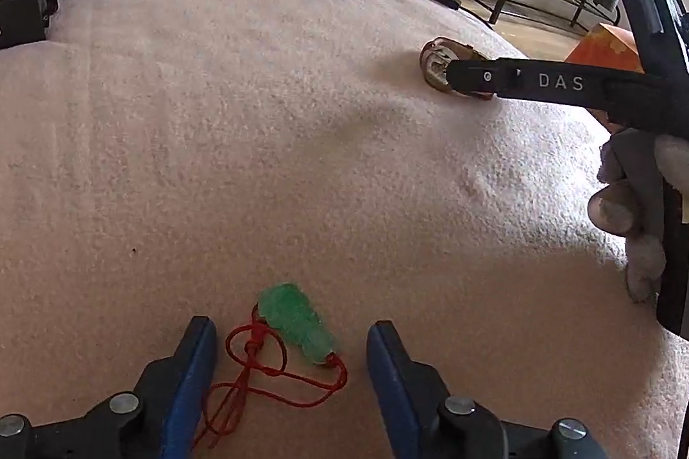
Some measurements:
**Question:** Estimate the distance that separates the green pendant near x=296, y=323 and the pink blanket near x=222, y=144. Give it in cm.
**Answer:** 9.0 cm

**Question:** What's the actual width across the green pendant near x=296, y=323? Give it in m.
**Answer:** 0.014 m

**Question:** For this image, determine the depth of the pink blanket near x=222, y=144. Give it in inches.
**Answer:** 6.9 in

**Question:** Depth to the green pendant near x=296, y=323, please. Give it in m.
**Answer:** 0.126 m

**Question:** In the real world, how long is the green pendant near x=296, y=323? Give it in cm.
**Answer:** 3.0 cm

